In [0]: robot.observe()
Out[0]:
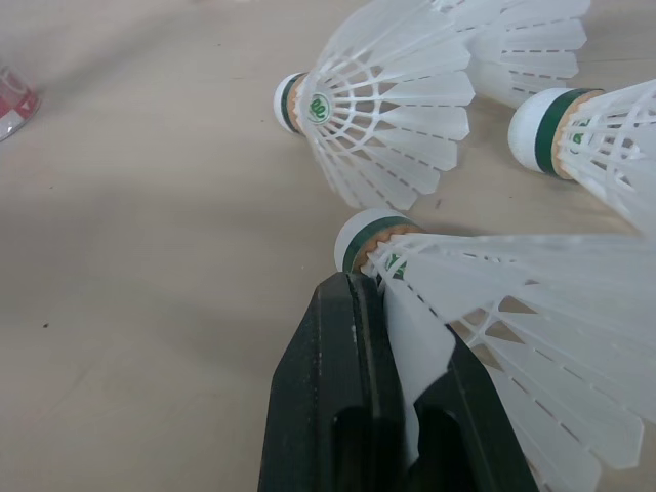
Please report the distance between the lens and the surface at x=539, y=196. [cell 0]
5.1 inches.
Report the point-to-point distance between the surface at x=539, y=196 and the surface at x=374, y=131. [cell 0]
2.4 inches.
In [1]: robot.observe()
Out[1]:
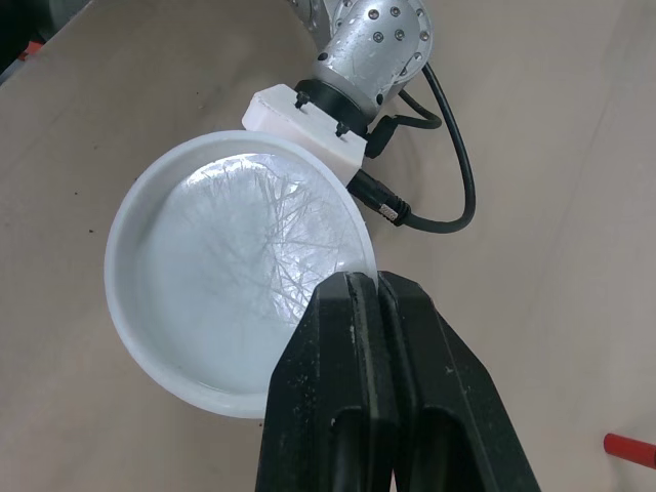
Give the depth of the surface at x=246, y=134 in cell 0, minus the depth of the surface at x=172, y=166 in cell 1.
3.5 inches.
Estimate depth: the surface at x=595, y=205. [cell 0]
4.9 inches.
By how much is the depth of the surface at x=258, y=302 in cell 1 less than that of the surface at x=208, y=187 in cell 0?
2.5 inches.
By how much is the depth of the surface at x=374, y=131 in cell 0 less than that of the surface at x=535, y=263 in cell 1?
7.8 inches.
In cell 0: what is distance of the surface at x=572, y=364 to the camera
3.4 inches.
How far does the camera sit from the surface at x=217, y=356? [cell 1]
4.2 inches.
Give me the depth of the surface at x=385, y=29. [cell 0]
5.5 inches.
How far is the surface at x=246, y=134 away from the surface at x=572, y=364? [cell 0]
6.4 inches.
